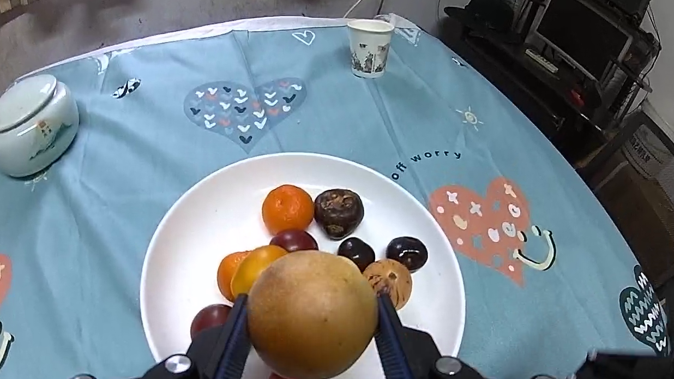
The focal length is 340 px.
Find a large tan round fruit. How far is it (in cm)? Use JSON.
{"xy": [312, 314], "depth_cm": 9.6}
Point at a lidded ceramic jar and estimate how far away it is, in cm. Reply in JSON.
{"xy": [31, 126], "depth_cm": 26.5}
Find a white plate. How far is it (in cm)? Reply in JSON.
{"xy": [181, 219], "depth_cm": 26.5}
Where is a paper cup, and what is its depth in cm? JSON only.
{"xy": [369, 47], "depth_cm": 44.5}
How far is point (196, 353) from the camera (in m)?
0.085
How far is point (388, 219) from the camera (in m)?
0.308
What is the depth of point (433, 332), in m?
0.246
